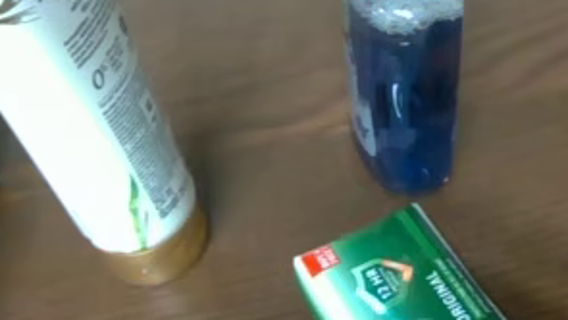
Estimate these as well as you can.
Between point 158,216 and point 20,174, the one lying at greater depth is point 20,174.
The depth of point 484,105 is 31.8 centimetres.
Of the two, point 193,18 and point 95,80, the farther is point 193,18.
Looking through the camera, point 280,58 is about 37.0 centimetres away.
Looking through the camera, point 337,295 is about 22.3 centimetres away.
